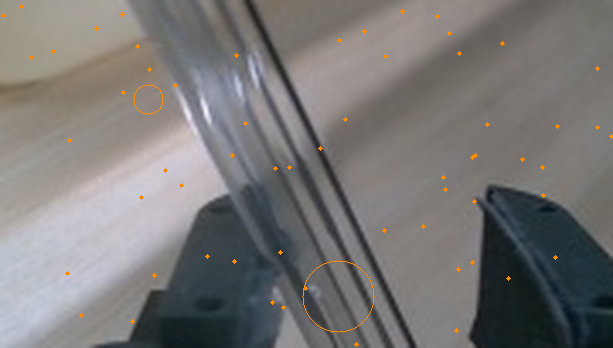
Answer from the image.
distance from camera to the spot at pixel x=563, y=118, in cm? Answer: 25.6
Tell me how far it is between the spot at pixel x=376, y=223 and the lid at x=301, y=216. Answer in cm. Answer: 10.5
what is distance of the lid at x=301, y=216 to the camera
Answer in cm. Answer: 9.2
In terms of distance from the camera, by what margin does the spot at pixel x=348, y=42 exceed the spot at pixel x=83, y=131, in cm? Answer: 5.4
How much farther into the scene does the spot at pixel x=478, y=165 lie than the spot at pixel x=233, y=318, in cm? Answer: 15.0
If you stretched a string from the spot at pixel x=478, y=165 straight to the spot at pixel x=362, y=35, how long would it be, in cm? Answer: 5.5
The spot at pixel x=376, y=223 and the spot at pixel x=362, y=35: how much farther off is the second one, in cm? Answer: 4.1
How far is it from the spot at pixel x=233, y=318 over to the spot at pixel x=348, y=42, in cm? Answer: 16.8
